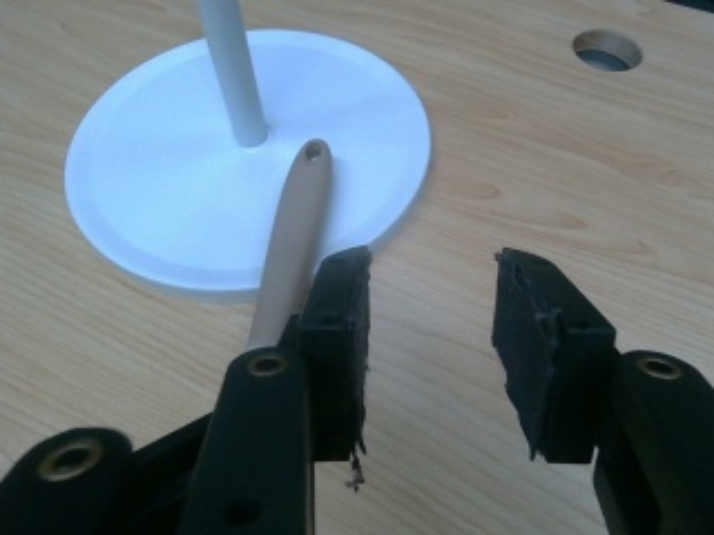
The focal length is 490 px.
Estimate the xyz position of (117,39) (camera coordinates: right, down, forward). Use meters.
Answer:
(-0.175, -0.168, 0.364)

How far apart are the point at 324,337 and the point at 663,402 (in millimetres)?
47

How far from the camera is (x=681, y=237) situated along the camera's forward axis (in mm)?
252

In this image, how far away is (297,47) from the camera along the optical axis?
33.3 centimetres

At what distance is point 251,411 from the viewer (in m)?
0.062

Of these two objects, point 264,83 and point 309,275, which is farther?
point 264,83

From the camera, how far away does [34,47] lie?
0.362 meters

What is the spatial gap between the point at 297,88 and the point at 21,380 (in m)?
0.218

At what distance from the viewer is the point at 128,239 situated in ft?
0.835

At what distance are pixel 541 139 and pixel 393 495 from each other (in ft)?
0.729

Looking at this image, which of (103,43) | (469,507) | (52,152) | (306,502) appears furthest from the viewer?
(103,43)

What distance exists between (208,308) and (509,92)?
235 millimetres

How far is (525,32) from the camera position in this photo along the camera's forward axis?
353 millimetres

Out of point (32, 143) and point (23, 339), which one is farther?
point (32, 143)

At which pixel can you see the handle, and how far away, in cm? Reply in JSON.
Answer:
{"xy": [293, 239], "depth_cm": 22.9}

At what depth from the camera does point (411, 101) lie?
0.299 meters

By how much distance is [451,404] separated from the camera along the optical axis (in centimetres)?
21.2

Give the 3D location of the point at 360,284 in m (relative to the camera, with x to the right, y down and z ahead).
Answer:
(0.001, 0.003, 0.089)
